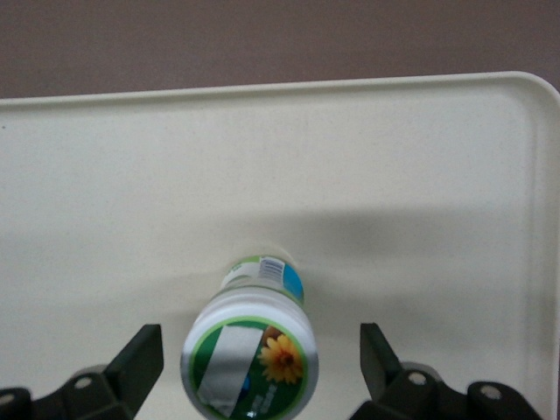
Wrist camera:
What forward advance puts the fingertips level with the tray @ <262, 175>, in inches? Format: JSON

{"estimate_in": 2.4}

Robot, how far are your fingertips from the gum @ <250, 361>, in inches? Format: JSON

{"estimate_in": 1.0}

